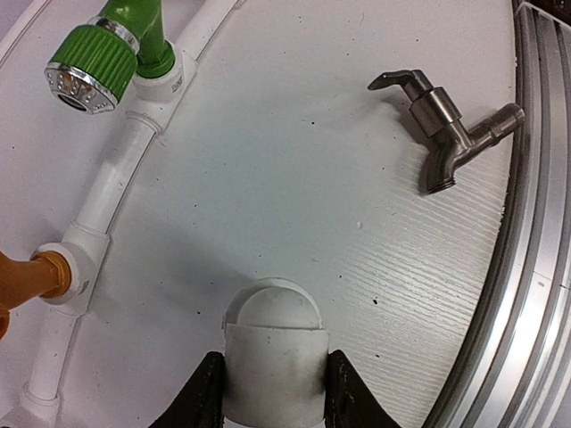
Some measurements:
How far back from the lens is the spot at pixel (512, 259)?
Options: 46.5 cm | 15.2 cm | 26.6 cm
15.2 cm
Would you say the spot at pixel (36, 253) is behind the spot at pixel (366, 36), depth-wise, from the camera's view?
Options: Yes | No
No
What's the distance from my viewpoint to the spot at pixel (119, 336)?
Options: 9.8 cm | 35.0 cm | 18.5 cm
18.5 cm
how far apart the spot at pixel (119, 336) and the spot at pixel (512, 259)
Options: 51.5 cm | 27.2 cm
27.2 cm
